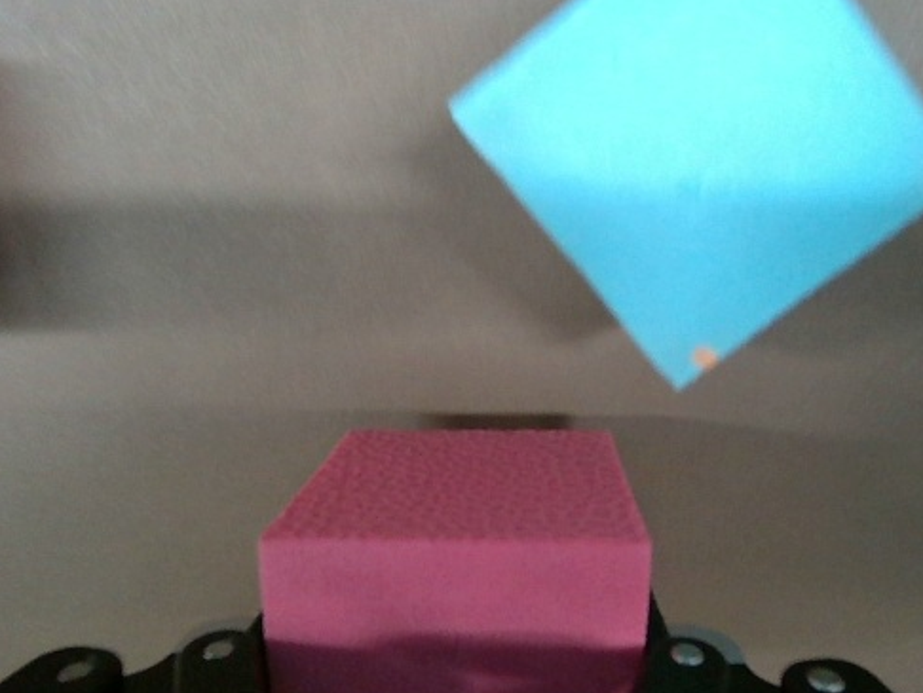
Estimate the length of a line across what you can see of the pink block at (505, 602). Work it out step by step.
Physical span ≈ 5.7 cm
Opposite edges: (263, 602), (646, 602)
Span in the image = 646 - 263 = 383 px
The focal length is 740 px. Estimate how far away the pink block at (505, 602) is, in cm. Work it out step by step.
Distance from the camera = focal length × physical span / span in the image = 740 × 5.7 / 383 = 11.0 cm
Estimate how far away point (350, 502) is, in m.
0.122
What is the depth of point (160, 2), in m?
0.168
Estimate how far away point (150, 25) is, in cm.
16.9
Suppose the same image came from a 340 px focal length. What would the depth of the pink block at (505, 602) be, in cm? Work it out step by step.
Distance from the camera = focal length × physical span / span in the image = 340 × 5.7 / 383 = 5.1 cm
